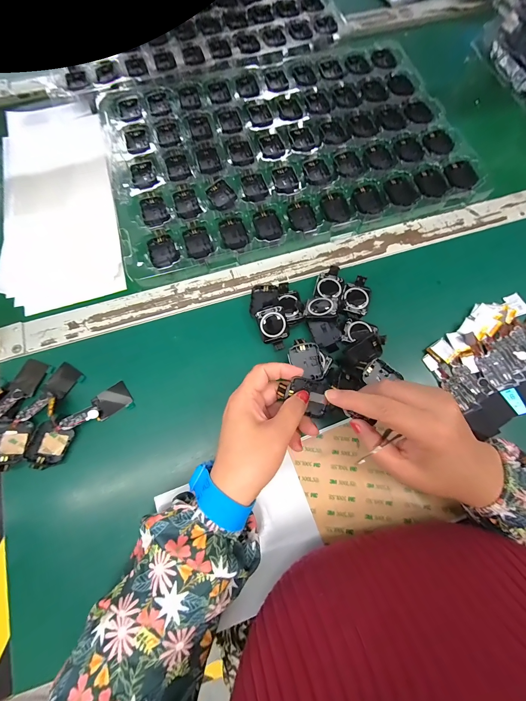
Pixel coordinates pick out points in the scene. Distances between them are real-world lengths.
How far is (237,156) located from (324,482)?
0.438m

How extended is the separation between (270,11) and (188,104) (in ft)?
0.856

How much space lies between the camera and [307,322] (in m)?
0.322

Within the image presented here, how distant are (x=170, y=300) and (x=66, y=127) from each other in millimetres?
350

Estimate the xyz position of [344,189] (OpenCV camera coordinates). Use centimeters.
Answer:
(11.1, -21.8, 37.2)

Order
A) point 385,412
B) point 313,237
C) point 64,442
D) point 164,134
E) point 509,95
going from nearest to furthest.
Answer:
point 385,412
point 64,442
point 313,237
point 164,134
point 509,95

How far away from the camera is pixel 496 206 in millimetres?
380

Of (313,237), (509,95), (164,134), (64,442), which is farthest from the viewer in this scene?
(509,95)

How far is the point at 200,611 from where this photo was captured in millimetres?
195

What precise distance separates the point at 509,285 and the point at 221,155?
0.470 metres

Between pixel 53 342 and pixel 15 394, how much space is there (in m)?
0.064

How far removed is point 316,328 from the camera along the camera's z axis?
320mm

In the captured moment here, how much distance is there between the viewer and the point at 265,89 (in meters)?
0.436

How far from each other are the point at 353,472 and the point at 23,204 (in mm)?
541

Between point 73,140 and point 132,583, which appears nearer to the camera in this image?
point 132,583

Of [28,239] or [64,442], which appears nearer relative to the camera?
[64,442]

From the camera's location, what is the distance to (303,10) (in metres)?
0.484

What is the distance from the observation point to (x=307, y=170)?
15.15 inches

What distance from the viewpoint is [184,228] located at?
357 millimetres

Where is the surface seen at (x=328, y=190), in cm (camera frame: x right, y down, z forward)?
(8.9, -21.7, 37.3)

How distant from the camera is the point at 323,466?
11.09 inches

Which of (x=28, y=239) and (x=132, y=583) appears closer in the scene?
(x=132, y=583)

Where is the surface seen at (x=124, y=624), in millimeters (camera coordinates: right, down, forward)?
(-95, 188, 189)
